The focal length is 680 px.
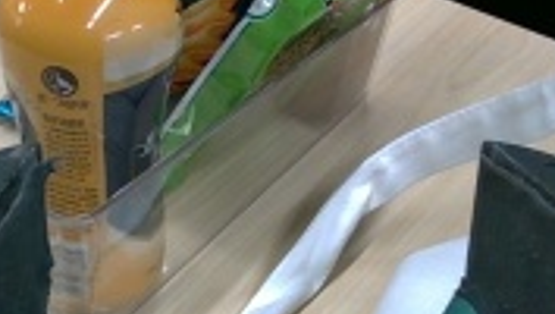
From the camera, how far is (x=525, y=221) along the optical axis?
89mm

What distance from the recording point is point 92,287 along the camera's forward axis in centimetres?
23.1

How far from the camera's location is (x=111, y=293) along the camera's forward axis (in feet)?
0.803

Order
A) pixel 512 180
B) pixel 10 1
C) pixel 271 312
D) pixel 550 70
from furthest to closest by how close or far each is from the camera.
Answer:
1. pixel 550 70
2. pixel 271 312
3. pixel 10 1
4. pixel 512 180

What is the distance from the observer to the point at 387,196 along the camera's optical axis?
32.1 centimetres

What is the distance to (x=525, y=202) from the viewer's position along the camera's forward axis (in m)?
0.089

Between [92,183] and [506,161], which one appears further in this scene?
[92,183]

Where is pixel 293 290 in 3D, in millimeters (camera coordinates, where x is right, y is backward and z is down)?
(6, -294, 57)

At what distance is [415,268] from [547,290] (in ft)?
0.633

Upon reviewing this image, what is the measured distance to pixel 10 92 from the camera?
0.212 m

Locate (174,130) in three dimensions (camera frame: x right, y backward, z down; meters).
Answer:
(-0.042, -0.268, -0.011)

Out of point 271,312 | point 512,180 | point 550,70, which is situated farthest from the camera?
point 550,70

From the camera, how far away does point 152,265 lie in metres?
0.264

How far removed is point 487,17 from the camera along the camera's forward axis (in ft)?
1.818

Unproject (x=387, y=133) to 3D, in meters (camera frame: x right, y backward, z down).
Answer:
(0.063, -0.407, -0.014)

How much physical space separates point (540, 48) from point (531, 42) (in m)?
0.010

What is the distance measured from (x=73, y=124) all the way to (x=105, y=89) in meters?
0.017

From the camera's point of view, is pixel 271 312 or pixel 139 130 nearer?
pixel 139 130

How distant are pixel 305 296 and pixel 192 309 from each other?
4.9 centimetres

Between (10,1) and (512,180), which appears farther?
(10,1)

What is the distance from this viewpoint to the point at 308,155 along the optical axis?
1.243 ft

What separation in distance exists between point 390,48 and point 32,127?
321 mm

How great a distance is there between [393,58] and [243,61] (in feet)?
0.780
